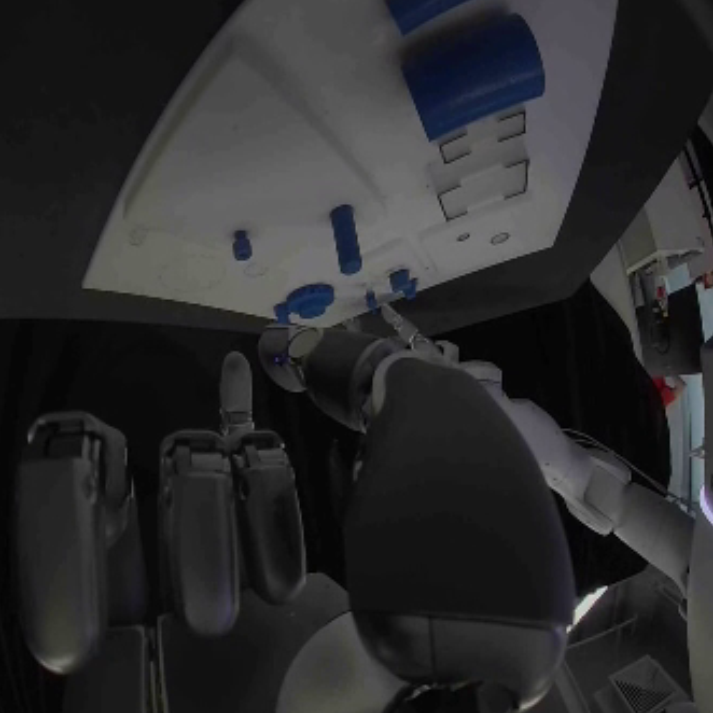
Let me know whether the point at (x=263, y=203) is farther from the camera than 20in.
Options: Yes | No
No
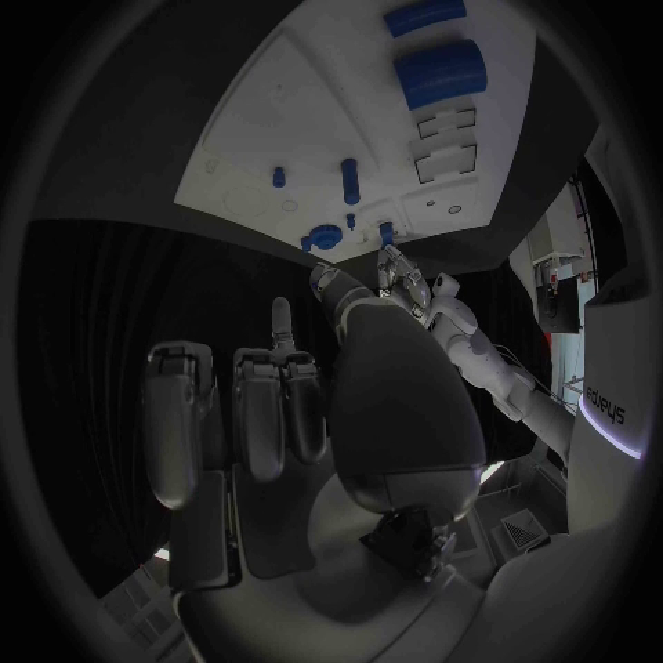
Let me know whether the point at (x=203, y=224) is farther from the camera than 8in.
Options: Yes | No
Yes
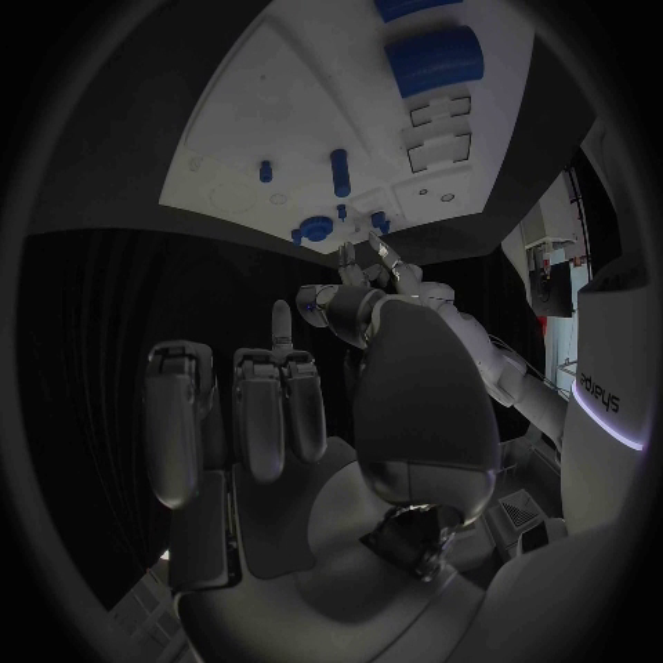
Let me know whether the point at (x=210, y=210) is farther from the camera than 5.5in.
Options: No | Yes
Yes
